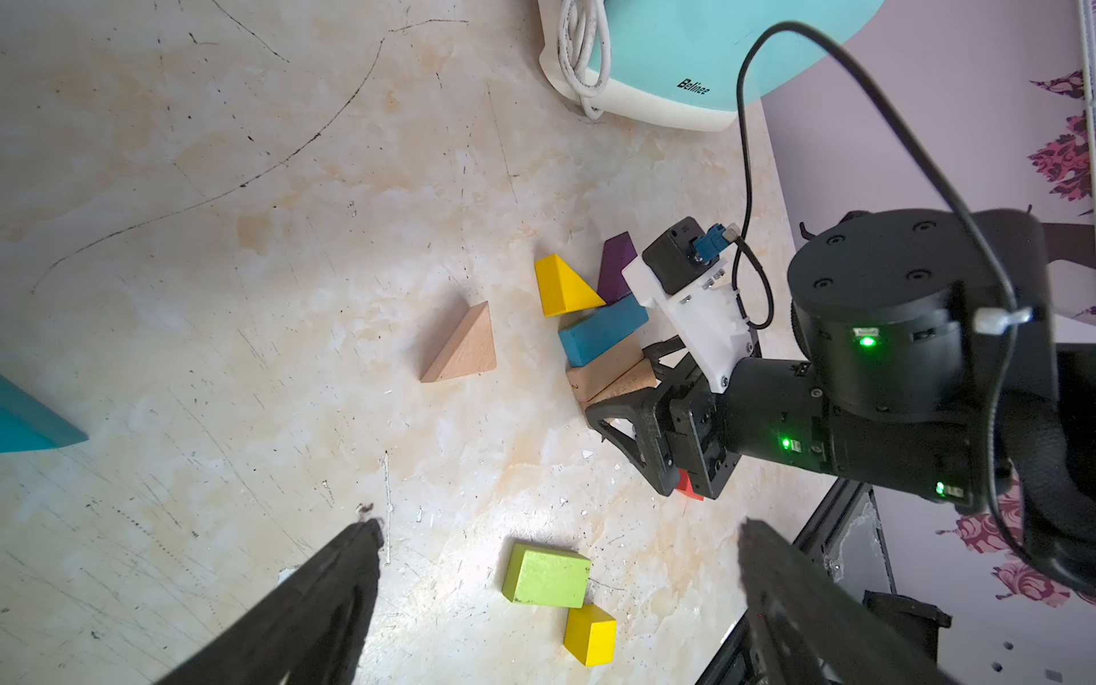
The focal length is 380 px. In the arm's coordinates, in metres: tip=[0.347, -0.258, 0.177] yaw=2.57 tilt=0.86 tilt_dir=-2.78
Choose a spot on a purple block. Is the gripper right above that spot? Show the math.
Purple block: pixel (618, 253)
Where the gripper would land: (394, 465)
Gap right in the image ≈ 0.164 m
Gap up in the image ≈ 0.150 m
Image right, in the arm's axes = (cos(yaw), sin(yaw)) = (cos(2.57), sin(2.57)) = (-0.841, 0.541)
Image up, in the arm's axes = (-sin(yaw), cos(yaw)) = (-0.541, -0.841)
Move = gap right * image right + gap up * image up = 0.164 * (-0.841, 0.541) + 0.150 * (-0.541, -0.841) = (-0.219, -0.037) m
Target = tip + move = (0.347, -0.258) + (-0.219, -0.037) = (0.128, -0.295) m
Length of the move = sqrt((-0.219)^2 + (-0.037)^2) = 0.222 m
Lined up (within 0.02 m)? 0.222 >= 0.02, so no
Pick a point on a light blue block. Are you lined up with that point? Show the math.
Light blue block: pixel (611, 324)
Where the gripper would land: (394, 465)
Gap right in the image ≈ 0.159 m
Gap up in the image ≈ 0.094 m
Image right, in the arm's axes = (cos(yaw), sin(yaw)) = (cos(2.57), sin(2.57)) = (-0.841, 0.541)
Image up, in the arm's axes = (-sin(yaw), cos(yaw)) = (-0.541, -0.841)
Move = gap right * image right + gap up * image up = 0.159 * (-0.841, 0.541) + 0.094 * (-0.541, -0.841) = (-0.185, 0.007) m
Target = tip + move = (0.347, -0.258) + (-0.185, 0.007) = (0.162, -0.251) m
Length of the move = sqrt((-0.185)^2 + 0.007^2) = 0.185 m
Lined up (within 0.02 m)? 0.185 >= 0.02, so no
